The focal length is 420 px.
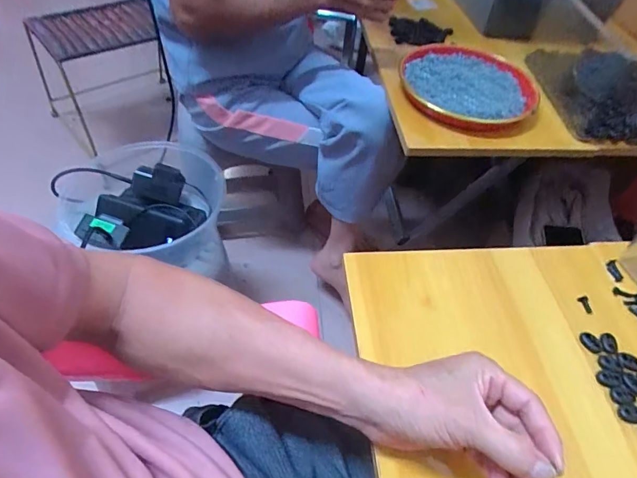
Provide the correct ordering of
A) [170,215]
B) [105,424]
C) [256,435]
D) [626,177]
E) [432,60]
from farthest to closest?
[626,177] → [432,60] → [170,215] → [256,435] → [105,424]

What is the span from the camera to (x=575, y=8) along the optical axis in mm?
824

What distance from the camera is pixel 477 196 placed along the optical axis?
0.98 m

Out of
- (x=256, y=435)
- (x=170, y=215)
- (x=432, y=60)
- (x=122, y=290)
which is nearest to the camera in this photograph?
(x=122, y=290)

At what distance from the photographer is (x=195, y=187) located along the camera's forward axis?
74.9cm

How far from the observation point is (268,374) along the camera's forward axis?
12.69 inches

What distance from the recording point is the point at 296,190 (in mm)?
1125

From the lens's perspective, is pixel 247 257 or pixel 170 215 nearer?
pixel 170 215

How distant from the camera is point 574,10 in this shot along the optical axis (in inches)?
32.60

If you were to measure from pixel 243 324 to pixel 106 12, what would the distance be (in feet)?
4.03

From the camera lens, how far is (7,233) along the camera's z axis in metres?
0.26

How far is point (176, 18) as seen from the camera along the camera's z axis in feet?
2.17

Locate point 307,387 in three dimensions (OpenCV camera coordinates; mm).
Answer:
(-8, 111, 314)

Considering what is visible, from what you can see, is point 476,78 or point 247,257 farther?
point 247,257

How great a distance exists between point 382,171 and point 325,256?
0.26m

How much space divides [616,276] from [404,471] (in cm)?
32.9

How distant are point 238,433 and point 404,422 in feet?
0.50

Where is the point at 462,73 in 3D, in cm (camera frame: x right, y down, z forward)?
(24.1, -27.6, 69.0)

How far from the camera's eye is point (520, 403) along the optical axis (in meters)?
0.29

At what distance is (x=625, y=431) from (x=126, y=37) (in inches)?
53.34

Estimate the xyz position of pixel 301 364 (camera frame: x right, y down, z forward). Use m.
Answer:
(-0.013, 0.094, 0.315)

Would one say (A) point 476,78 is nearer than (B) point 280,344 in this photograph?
No

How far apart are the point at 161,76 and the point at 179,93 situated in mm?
708
